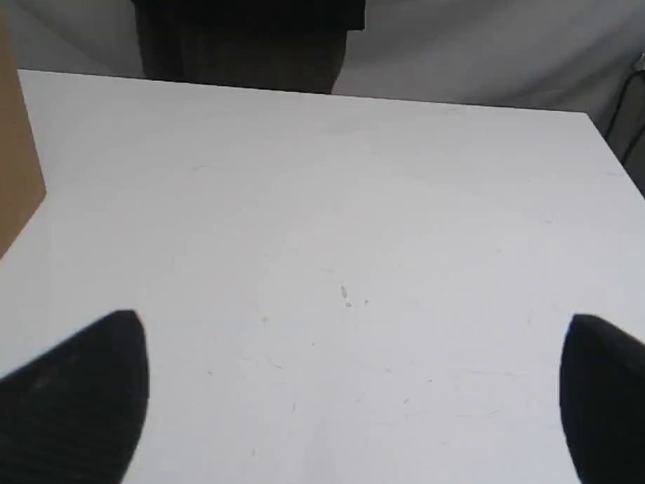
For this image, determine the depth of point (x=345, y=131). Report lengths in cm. Approximately 61.9 cm
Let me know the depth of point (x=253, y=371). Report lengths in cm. Approximately 36.2 cm
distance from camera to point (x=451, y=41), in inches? Approximately 51.4 in
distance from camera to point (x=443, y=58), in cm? Approximately 132.9 cm
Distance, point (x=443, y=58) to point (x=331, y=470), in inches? Approximately 45.6 in
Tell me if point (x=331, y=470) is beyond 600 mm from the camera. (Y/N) N
